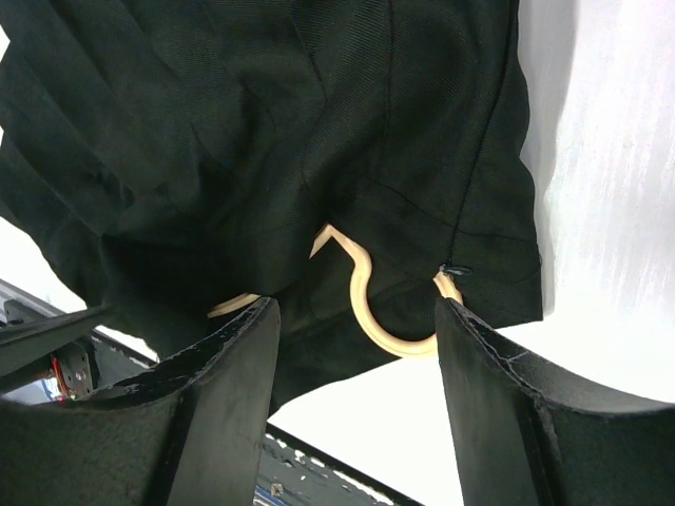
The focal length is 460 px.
In the depth comparison of the point at (605,206) and the point at (211,135), the closer one is the point at (605,206).
As the crow flies, the point at (246,478) to the point at (438,82) is 16 centimetres.
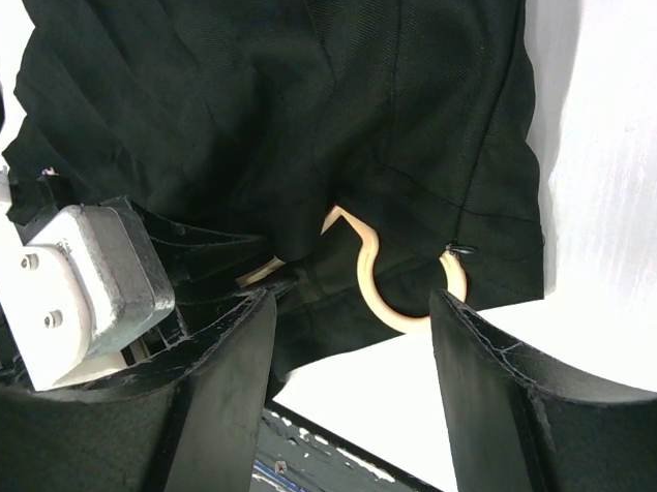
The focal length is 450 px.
In the depth comparison of the point at (379,30) and the point at (237,416), the closer one is the point at (237,416).
As the crow flies, the point at (379,30) to the point at (380,320) is 16 centimetres.
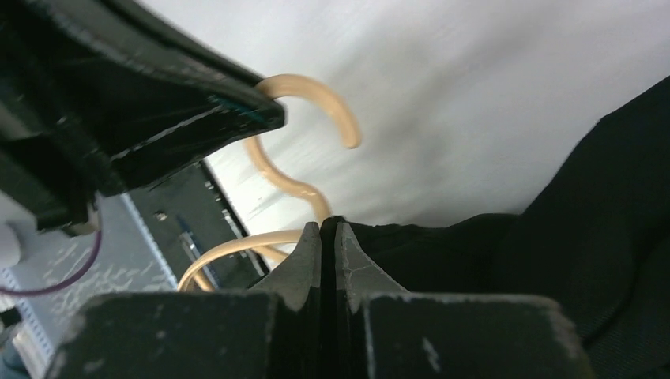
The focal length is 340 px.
In the depth comparison of the point at (557,38) and the point at (285,31), the closer one is the point at (557,38).
As the crow flies, the point at (146,240) to the point at (557,38) is 43 centimetres.
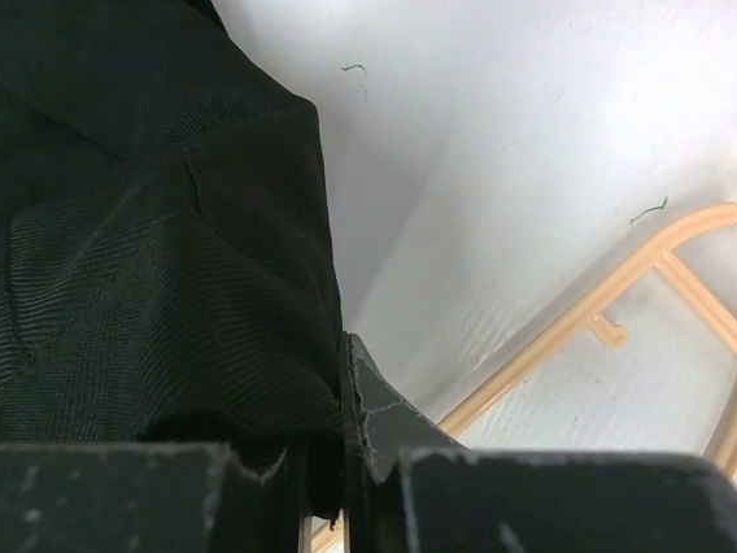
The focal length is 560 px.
In the depth comparison of the point at (576,11) and the point at (204,121), the closer one is the point at (204,121).
As the crow flies, the point at (570,3) to the point at (204,121) is 16 centimetres.
